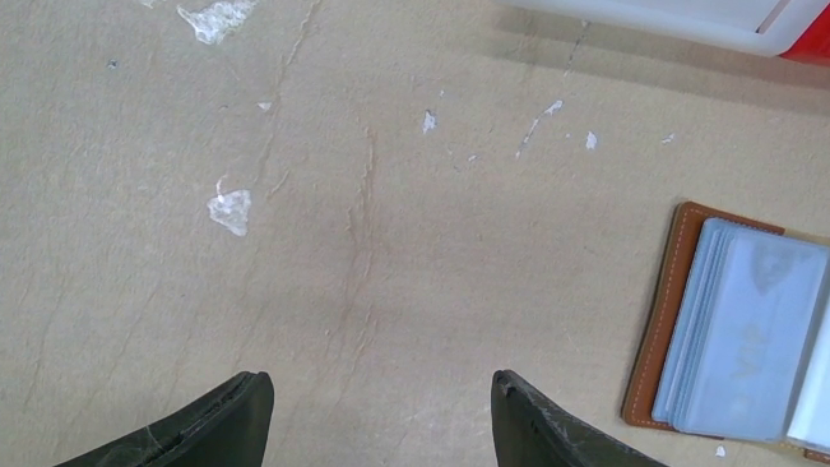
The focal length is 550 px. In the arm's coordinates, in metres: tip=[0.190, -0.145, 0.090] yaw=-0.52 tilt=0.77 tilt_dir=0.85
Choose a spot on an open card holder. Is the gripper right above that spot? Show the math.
Open card holder: at (778, 343)
Spot straight below the gripper: (351, 336)
Gap right in the picture: about 0.194 m
Gap up in the picture: about -0.007 m
Picture right, in the arm's axes = (cos(yaw), sin(yaw)) = (cos(-0.52), sin(-0.52)) = (0.868, -0.497)
Picture up, in the arm's axes = (-sin(yaw), cos(yaw)) = (0.497, 0.868)
Move = gap right * picture right + gap up * picture up = 0.194 * (0.868, -0.497) + (-0.007) * (0.497, 0.868) = (0.165, -0.102) m
Target = tip + move = (0.190, -0.145) + (0.165, -0.102) = (0.355, -0.247) m
Length of the move = sqrt(0.165^2 + (-0.102)^2) = 0.194 m
Lined up (within 0.02 m)? 0.194 >= 0.02, so no
